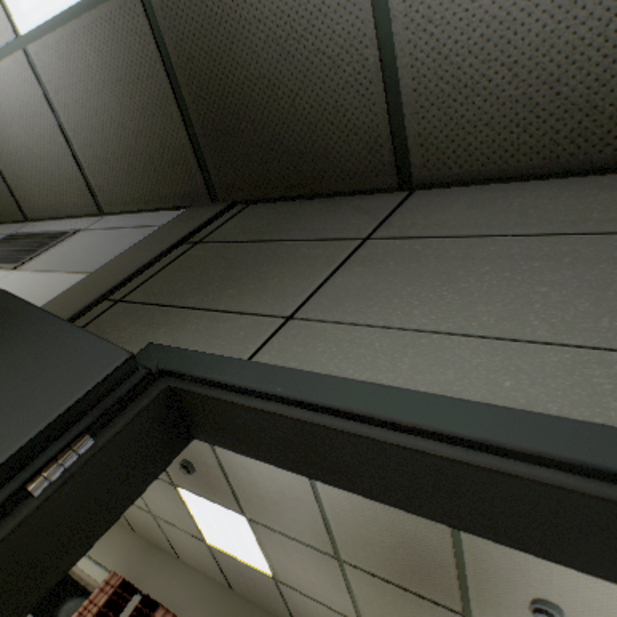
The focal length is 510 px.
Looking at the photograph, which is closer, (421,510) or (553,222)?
(421,510)

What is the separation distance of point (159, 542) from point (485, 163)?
22.1 ft

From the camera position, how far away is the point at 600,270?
1304mm

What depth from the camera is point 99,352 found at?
4.24 feet

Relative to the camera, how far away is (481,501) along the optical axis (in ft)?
3.03

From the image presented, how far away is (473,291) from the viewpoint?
4.45 ft

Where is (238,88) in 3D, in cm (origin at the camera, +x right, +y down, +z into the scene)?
(-30, -90, 220)

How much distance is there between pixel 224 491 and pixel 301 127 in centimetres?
348

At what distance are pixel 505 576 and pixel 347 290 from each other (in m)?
2.44

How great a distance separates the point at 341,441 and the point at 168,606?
21.1ft

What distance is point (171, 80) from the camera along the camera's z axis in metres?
2.36

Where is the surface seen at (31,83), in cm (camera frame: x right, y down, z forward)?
(-159, -127, 284)

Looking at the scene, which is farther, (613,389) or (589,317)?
(589,317)

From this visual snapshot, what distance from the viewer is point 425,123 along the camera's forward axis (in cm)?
191

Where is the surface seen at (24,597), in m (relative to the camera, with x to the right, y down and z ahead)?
(-0.63, 0.64, 0.99)

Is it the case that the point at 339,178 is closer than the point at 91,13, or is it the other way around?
the point at 339,178

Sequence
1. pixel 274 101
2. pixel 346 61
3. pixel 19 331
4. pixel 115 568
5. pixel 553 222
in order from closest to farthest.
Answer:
pixel 19 331, pixel 553 222, pixel 346 61, pixel 274 101, pixel 115 568

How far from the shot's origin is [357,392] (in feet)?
3.54

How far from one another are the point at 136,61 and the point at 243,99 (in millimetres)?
609

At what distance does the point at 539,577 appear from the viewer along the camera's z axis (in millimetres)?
2896

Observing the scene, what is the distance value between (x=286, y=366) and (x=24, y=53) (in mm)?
2604

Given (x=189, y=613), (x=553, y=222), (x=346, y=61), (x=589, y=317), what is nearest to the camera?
(x=589, y=317)

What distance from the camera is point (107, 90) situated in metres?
2.57
